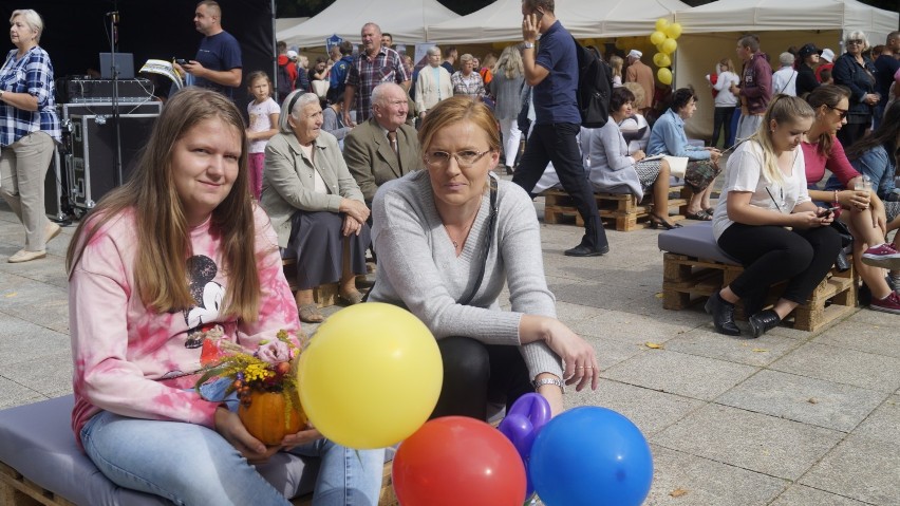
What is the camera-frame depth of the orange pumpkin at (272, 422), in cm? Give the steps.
Edges: (239, 418), (307, 419)
Physical size across the view ≈ 17.2 cm
Size in pixels = √((307 − 239)² + (419 − 418)²) = 68 px
Focal length ≈ 940 px
Depth = focal length × physical size ÷ size in pixels = 940 × 17.2 ÷ 68 = 237.8 cm
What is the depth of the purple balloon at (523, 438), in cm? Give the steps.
Edges: (548, 403), (526, 498)
Physical size across the view ≈ 27.2 cm
Size in pixels = √((548 − 526)² + (498 − 403)²) = 98 px
Depth = focal length × physical size ÷ size in pixels = 940 × 27.2 ÷ 98 = 260.9 cm
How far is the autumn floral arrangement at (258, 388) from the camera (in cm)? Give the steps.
Edges: (278, 331), (278, 446)
Physical size across the view ≈ 29.5 cm
Size in pixels = 446 − 331 = 115 px
Depth = focal length × physical size ÷ size in pixels = 940 × 29.5 ÷ 115 = 241.1 cm
